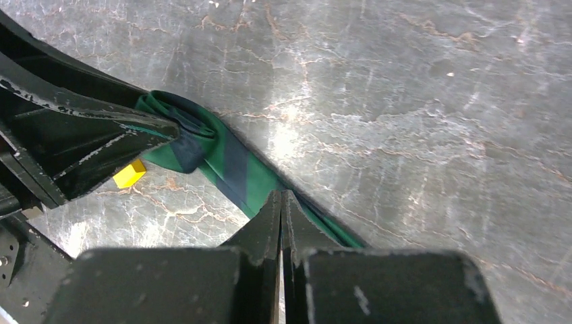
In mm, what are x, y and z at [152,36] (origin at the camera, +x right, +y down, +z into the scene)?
(-114, -109, 249)

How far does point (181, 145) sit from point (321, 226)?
117mm

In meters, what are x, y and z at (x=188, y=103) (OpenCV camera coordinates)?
(-0.072, -0.045, 0.219)

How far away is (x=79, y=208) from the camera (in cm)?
29.5

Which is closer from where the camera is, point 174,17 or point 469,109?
point 469,109

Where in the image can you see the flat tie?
(236, 169)

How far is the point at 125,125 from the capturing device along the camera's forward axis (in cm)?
17.2

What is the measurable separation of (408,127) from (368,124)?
0.083 feet

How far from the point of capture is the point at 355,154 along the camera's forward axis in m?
0.202

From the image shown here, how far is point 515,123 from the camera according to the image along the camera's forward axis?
0.170m

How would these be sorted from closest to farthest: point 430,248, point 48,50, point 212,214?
point 48,50 < point 430,248 < point 212,214

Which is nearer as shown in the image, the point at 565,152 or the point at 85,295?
the point at 85,295

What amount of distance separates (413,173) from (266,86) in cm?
12.1

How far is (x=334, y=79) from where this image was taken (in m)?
0.202

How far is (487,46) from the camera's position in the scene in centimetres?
17.1

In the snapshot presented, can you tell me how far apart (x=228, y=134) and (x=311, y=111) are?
0.067 meters

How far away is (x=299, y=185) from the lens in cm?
21.7

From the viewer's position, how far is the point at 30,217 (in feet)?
0.512
